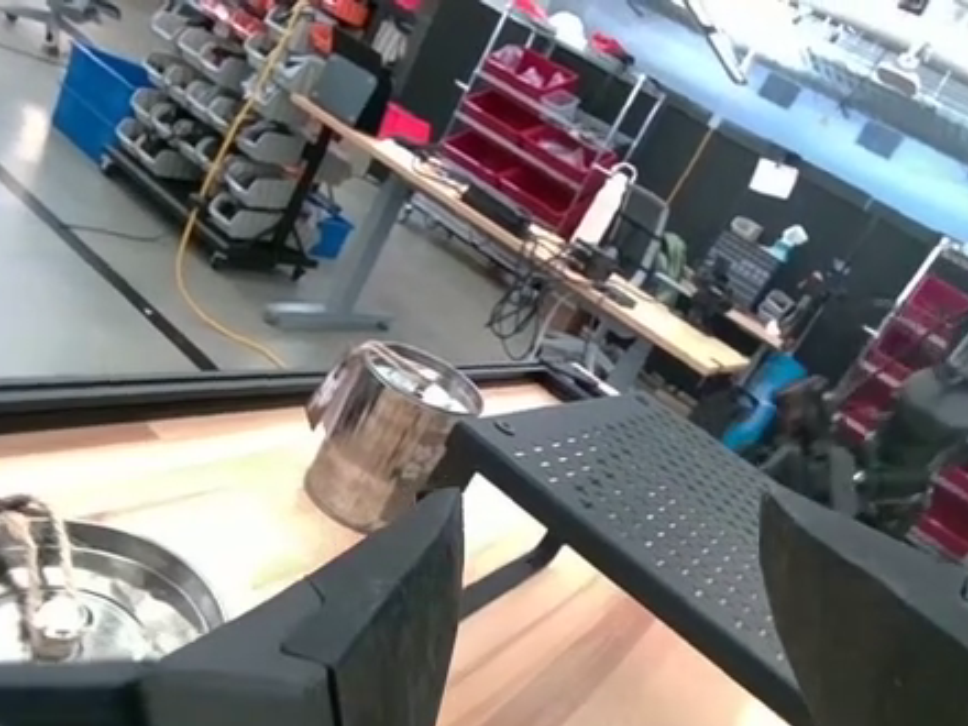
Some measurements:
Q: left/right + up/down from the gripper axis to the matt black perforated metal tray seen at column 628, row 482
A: Move the gripper 2.0 cm to the right and 7.5 cm down.
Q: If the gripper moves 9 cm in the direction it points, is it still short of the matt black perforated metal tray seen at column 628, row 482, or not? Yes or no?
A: Yes
